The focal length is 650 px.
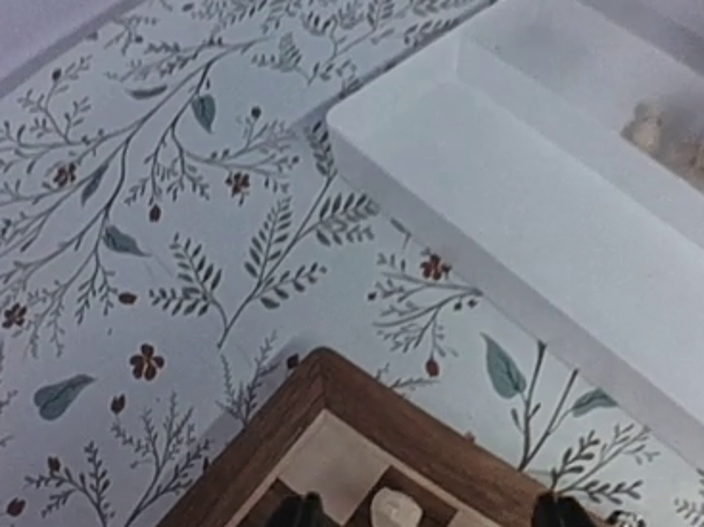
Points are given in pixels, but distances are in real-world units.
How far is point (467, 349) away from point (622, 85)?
20.0cm

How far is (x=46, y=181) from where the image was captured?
0.352 metres

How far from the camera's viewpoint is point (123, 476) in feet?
0.870

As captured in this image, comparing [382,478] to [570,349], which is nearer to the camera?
[382,478]

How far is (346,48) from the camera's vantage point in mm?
394

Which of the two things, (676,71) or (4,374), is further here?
(676,71)

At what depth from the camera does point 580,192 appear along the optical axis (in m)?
0.325

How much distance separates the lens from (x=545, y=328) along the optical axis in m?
0.273

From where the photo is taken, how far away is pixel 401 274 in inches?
12.16

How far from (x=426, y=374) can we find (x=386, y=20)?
9.50 inches

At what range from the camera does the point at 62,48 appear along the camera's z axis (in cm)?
42.2

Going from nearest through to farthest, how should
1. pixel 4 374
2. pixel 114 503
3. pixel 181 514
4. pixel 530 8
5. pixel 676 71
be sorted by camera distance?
1. pixel 181 514
2. pixel 114 503
3. pixel 4 374
4. pixel 676 71
5. pixel 530 8

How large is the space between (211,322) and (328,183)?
0.096 metres

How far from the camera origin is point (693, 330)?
28.0 cm

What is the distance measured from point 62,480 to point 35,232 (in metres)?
0.138

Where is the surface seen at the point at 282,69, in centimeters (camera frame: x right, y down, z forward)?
(-4.3, -11.7, 38.6)

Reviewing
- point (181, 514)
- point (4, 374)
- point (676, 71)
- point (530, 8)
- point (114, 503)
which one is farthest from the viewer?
point (530, 8)

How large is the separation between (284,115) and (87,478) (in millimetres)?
220

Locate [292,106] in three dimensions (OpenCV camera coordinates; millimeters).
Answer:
(-35, -90, 370)

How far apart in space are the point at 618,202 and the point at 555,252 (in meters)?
0.049

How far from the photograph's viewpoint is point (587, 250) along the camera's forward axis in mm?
307

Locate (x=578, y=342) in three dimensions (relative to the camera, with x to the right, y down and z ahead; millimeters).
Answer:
(93, 34, 260)

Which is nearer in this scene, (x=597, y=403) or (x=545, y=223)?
(x=597, y=403)
